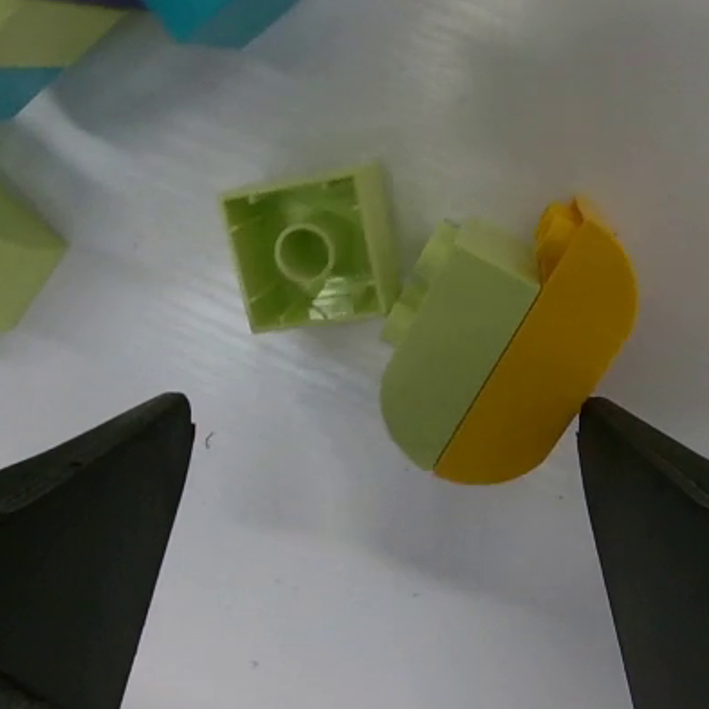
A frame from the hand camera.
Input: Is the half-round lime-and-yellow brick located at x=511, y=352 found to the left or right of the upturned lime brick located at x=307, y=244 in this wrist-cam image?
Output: right
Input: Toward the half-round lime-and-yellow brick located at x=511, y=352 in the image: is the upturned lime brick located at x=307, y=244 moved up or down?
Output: down
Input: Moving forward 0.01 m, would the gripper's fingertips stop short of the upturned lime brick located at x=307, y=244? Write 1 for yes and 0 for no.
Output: 1
